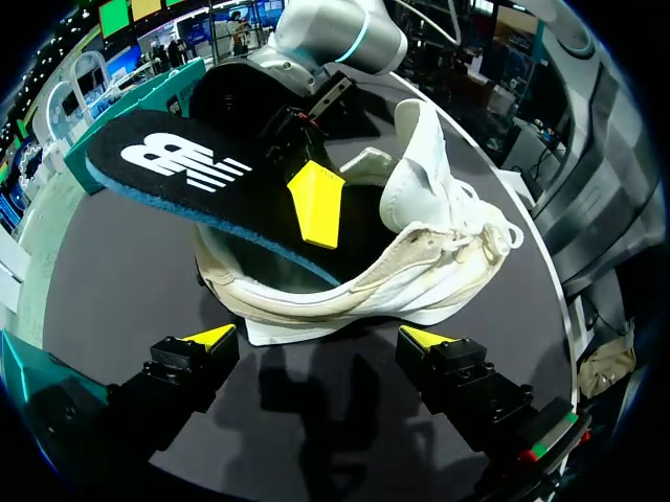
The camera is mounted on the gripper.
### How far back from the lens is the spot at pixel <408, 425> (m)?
0.138 m

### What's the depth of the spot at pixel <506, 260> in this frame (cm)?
21.8 cm

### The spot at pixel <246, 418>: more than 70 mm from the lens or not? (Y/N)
Y

